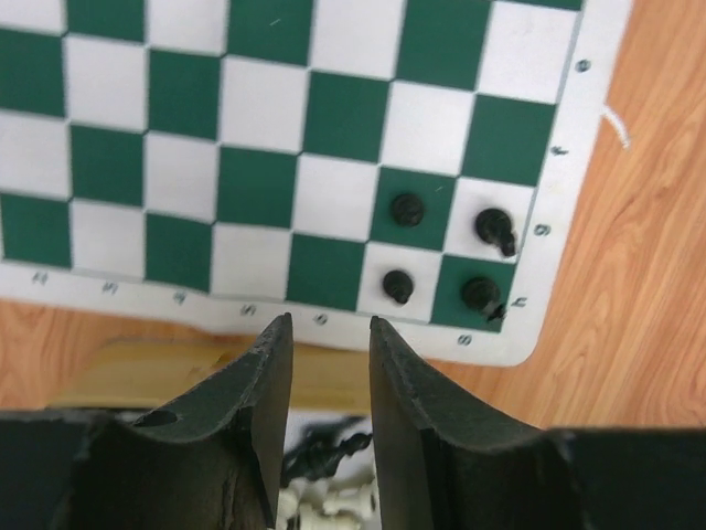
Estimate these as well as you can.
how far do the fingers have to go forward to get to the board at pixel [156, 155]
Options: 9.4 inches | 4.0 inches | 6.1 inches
4.0 inches
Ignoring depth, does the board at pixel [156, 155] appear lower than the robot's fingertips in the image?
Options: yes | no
no
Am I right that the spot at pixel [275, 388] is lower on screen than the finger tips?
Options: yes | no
yes
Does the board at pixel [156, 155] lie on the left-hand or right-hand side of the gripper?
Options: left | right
left
